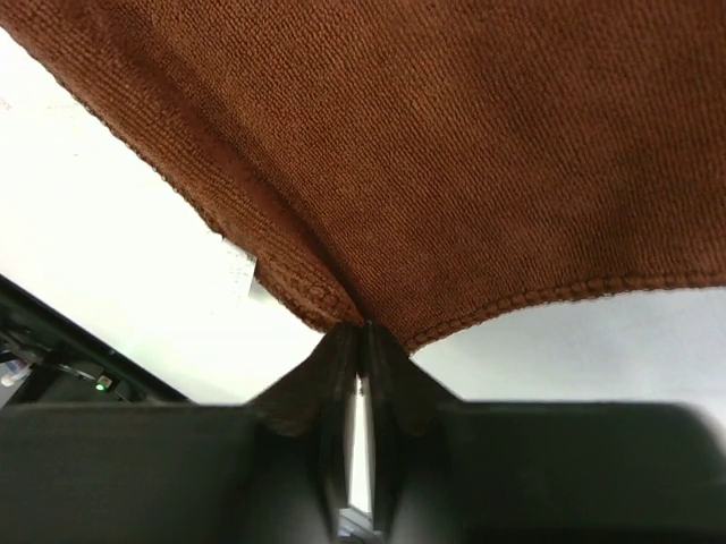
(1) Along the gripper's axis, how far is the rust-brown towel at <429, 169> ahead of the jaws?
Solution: 0.013 m or so.
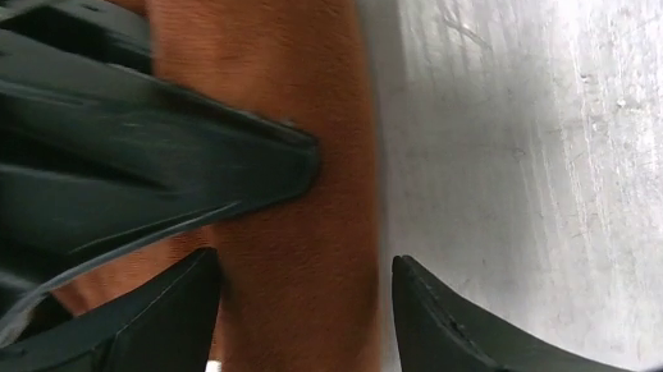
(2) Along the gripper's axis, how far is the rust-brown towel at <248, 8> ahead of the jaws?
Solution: 0.026 m or so.
